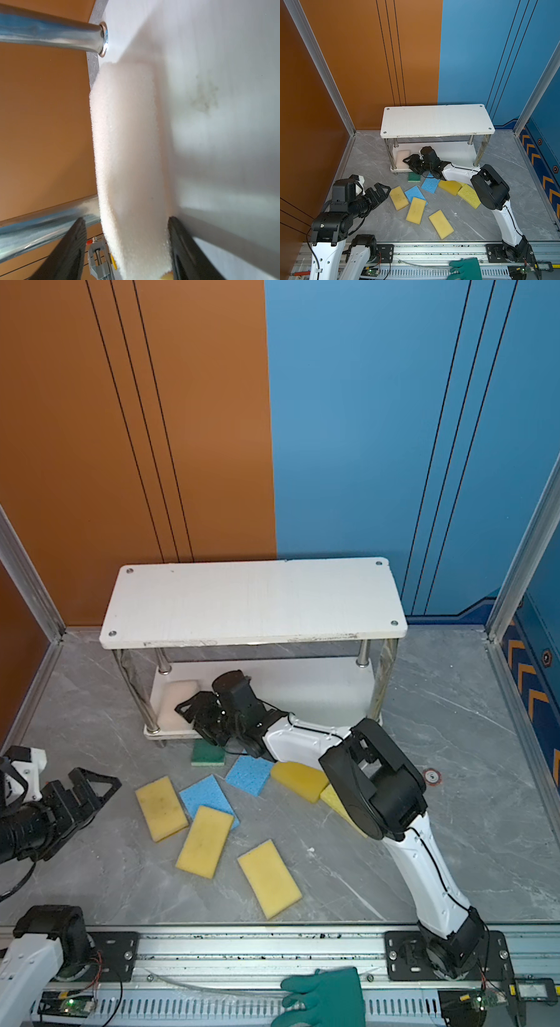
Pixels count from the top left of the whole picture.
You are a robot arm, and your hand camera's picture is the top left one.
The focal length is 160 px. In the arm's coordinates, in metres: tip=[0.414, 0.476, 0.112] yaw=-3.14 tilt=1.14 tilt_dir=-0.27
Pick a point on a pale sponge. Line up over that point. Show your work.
Pale sponge: at (126, 145)
Going straight down, the gripper lands at: (161, 211)
Error right in the image ≈ -0.002 m
Error up in the image ≈ 0.046 m
Image right, in the arm's axes = (cos(yaw), sin(yaw)) = (cos(-3.14), sin(-3.14)) = (-1.000, -0.002)
Image up, in the arm's axes = (-sin(yaw), cos(yaw)) = (0.002, -1.000)
Move = error right * image right + error up * image up = -0.002 * (-1.000, -0.002) + 0.046 * (0.002, -1.000) = (0.002, -0.046) m
Target = tip + move = (0.414, 0.476) + (0.002, -0.046) = (0.416, 0.430) m
Length of the move = sqrt(0.002^2 + (-0.046)^2) = 0.046 m
Lined up already (within 0.02 m)? 0.046 >= 0.02, so no
